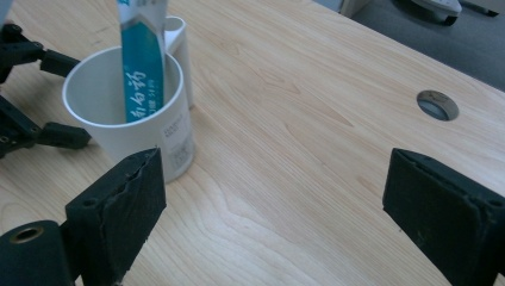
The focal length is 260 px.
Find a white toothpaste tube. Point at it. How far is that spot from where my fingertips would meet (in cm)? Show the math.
Where the fingertips would meet: at (272, 157), depth ≈ 11.2 cm
White toothpaste tube: at (142, 13), depth ≈ 14.9 cm
Ahead = object depth - fingertip depth = 14.9 - 11.2 = 3.7 cm
Right of the fingertips ≈ -7.2 cm
Down from the fingertips ≈ -8.1 cm
Straight-line distance = sqrt(ahead^2 + right^2 + down^2) = sqrt(3.7^2 + (-7.2)^2 + (-8.1)^2) = 11.5 cm
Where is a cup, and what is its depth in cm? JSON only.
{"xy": [93, 95], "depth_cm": 19.4}
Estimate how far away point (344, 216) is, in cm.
23.0
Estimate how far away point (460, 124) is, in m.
0.297
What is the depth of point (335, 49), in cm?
35.9
